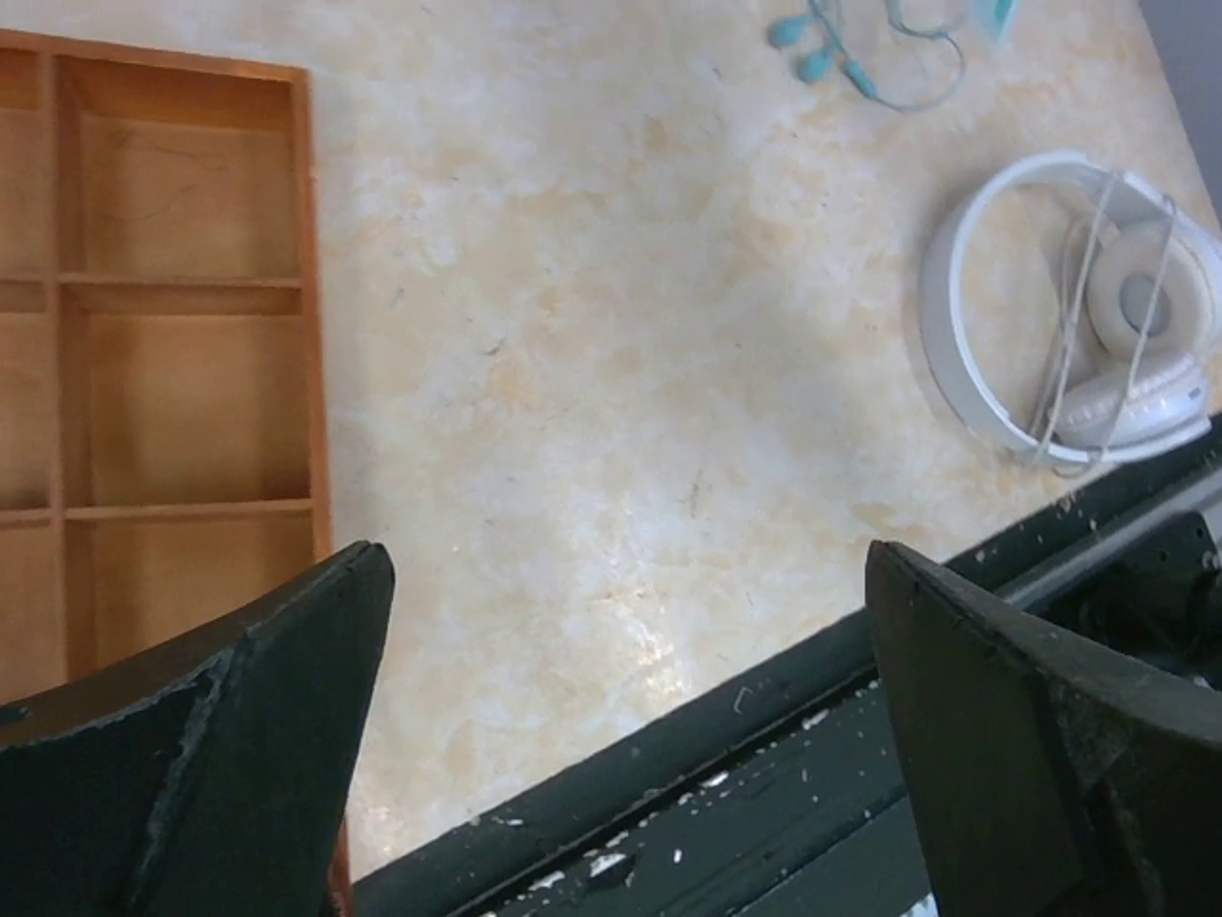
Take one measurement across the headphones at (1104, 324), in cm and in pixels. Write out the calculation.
Real span ~ 16.8 cm
Edges: (926, 253), (1202, 364)
Span in the image = sqrt((1202 - 926)**2 + (364 - 253)**2) = 297 px
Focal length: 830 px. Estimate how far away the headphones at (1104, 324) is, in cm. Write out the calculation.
Depth = focal length * real span / span in the image = 830 * 16.8 / 297 = 46.9 cm
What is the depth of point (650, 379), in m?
0.418
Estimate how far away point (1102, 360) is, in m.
0.533
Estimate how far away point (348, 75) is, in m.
0.379
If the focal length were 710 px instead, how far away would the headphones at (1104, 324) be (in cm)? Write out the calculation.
Depth = focal length * real span / span in the image = 710 * 16.8 / 297 = 40.2 cm
